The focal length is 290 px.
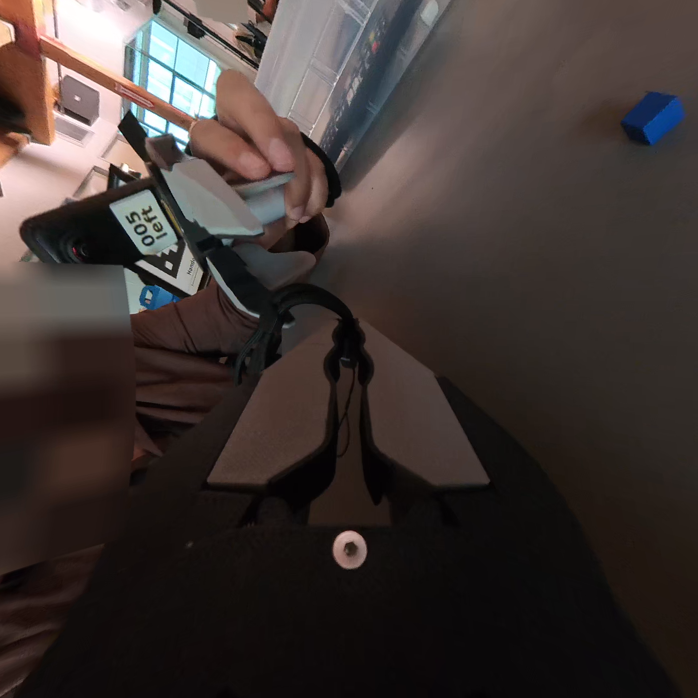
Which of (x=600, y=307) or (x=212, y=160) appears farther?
(x=212, y=160)

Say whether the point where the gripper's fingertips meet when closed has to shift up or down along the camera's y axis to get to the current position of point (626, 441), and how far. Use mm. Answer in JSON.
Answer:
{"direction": "down", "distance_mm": 44}

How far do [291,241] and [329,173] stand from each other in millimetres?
73

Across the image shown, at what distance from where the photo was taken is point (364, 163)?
30.0 cm

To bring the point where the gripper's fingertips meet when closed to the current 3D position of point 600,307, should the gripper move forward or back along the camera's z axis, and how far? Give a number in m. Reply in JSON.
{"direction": "back", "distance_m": 0.045}

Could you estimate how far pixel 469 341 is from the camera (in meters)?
0.151

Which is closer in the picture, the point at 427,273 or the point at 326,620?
the point at 326,620

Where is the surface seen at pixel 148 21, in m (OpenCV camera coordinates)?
(-3.113, -5.098, 4.555)

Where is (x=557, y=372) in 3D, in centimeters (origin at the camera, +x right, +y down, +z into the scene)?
(8.2, 0.9, 11.5)

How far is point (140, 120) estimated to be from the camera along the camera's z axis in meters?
4.948

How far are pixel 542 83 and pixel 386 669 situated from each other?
0.227 metres

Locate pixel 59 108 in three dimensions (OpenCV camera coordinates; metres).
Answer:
(-4.455, -3.690, 4.500)

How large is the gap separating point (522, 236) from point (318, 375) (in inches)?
4.69

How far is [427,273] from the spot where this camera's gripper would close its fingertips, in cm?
7.0

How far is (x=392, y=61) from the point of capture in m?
0.265

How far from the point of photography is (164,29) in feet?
15.413

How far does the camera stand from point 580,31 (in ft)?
0.450

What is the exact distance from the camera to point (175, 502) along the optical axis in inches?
2.38

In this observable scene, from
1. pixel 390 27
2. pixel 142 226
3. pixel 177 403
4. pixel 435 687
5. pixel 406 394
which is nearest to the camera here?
pixel 435 687

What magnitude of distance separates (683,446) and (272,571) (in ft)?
0.376

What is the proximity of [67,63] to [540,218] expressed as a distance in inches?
237.03

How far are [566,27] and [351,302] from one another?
196mm

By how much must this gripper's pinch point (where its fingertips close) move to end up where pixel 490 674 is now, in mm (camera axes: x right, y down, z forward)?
(19, 56, -115)

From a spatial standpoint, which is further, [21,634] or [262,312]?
[21,634]

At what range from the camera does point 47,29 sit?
3.724 meters

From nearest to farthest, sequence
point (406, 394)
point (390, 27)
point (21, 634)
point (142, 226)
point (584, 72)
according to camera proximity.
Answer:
point (406, 394)
point (584, 72)
point (142, 226)
point (390, 27)
point (21, 634)

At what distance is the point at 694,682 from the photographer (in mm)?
74
